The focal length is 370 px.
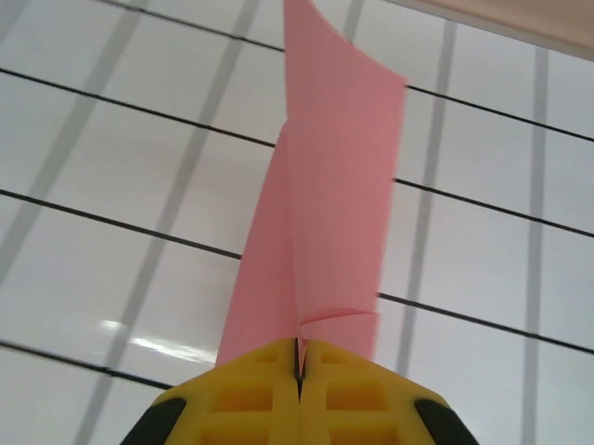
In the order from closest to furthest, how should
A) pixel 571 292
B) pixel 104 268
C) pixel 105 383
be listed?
pixel 105 383 < pixel 104 268 < pixel 571 292

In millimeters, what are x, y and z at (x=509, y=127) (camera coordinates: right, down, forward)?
(203, -92, 346)

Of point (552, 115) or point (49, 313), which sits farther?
point (552, 115)

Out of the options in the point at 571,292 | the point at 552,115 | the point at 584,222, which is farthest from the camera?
the point at 552,115

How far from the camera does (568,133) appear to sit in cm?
35.2

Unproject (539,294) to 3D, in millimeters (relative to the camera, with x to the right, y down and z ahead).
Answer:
(200, 57, 298)

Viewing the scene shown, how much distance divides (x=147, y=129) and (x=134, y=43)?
91mm

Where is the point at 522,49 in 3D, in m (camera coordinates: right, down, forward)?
(0.236, -0.182, 0.377)

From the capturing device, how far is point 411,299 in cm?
28.5

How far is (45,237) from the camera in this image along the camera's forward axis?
270mm

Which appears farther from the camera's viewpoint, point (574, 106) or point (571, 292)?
point (574, 106)

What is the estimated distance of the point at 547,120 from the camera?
0.35 metres

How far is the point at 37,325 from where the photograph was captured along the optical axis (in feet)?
0.82

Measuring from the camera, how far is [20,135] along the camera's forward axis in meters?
0.29

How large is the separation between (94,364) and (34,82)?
0.783 feet

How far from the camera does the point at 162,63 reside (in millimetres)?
326

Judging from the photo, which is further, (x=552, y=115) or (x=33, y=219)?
(x=552, y=115)

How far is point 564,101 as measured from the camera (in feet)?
1.19

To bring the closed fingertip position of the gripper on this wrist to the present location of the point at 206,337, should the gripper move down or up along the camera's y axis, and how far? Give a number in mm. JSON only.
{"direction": "down", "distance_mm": 47}

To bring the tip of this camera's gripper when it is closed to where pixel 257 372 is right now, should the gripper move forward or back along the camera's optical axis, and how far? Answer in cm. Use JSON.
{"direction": "back", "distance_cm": 2.1}

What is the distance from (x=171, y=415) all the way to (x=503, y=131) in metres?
0.38

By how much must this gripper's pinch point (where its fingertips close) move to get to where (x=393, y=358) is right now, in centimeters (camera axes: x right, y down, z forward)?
(7.1, 6.5, 17.7)

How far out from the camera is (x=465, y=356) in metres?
0.28

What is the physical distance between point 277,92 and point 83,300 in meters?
0.23

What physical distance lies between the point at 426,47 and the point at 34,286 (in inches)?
15.76

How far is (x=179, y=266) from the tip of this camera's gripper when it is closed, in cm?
20.1

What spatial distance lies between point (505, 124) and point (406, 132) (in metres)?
0.10
